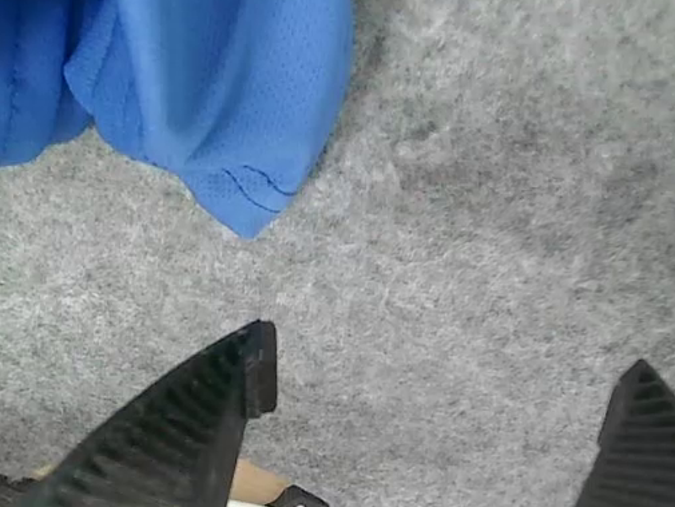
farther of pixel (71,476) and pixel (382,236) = pixel (382,236)
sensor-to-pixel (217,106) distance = 5 inches
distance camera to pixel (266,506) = 9 inches
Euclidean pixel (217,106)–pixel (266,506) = 7 inches
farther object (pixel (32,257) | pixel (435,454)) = pixel (435,454)
